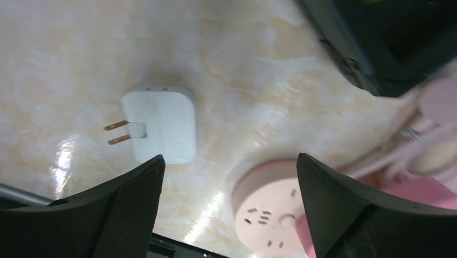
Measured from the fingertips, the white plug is 2.7 inches away.
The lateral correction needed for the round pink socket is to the right.
